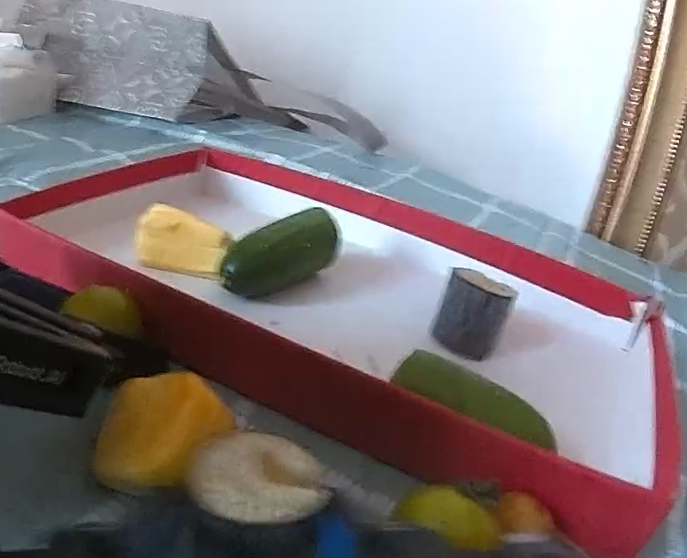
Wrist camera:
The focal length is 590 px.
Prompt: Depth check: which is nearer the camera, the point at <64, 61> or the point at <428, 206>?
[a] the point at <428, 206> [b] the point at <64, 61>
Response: a

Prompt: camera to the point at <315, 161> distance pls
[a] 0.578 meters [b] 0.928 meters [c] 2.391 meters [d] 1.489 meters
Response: a

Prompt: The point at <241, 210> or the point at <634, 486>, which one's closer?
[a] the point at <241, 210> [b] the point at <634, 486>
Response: b

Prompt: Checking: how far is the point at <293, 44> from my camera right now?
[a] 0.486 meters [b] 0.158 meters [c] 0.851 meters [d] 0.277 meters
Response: c

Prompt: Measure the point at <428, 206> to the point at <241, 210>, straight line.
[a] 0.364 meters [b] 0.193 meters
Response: b

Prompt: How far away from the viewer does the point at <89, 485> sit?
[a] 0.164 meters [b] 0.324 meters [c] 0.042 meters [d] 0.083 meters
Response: a

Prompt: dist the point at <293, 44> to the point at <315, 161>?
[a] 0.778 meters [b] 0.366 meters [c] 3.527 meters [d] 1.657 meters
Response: b

